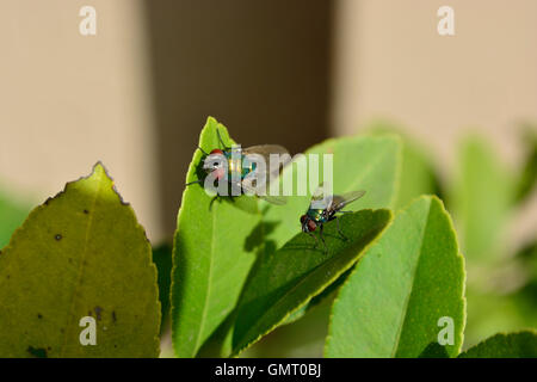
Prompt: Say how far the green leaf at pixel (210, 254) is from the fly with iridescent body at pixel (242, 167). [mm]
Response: 12 mm

